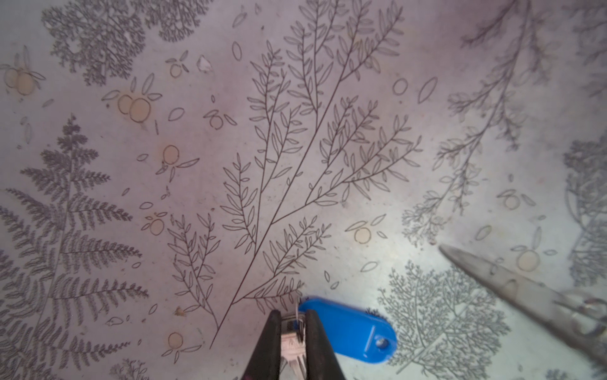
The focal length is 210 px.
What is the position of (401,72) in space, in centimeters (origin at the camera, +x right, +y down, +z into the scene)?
(4.6, -5.1, 9.1)

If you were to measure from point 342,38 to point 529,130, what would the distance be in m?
0.086

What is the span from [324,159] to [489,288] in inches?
3.65

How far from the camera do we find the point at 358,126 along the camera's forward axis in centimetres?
9.4

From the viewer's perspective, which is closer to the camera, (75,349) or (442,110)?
(442,110)

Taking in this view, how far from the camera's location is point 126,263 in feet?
0.355

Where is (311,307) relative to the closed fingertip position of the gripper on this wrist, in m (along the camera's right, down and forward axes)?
(0.009, -0.003, 0.007)

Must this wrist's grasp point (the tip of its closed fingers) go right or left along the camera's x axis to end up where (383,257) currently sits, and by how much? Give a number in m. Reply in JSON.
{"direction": "right", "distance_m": 0.042}

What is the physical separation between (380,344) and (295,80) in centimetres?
12.1

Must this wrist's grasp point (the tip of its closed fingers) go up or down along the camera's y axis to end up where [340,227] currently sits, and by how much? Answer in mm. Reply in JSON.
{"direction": "up", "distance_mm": 39}

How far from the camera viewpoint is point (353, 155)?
95 millimetres

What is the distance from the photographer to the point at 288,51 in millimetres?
93

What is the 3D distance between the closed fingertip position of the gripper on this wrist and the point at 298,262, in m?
0.024

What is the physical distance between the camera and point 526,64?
87 mm

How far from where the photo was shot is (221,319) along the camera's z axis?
10.7 cm

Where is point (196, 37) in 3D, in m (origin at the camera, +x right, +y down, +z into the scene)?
(-0.044, -0.068, 0.096)

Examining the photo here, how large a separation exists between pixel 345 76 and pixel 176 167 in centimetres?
8.7

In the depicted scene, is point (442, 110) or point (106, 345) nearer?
point (442, 110)

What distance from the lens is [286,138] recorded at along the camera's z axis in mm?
97

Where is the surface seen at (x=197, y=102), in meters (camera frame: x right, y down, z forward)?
(-0.045, -0.042, 0.098)

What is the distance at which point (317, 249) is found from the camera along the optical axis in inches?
3.94

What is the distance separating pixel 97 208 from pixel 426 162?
0.159 m

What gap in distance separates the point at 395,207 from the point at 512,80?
0.067 meters

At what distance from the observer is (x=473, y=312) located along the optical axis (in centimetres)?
9.7

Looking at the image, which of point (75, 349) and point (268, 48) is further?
point (75, 349)
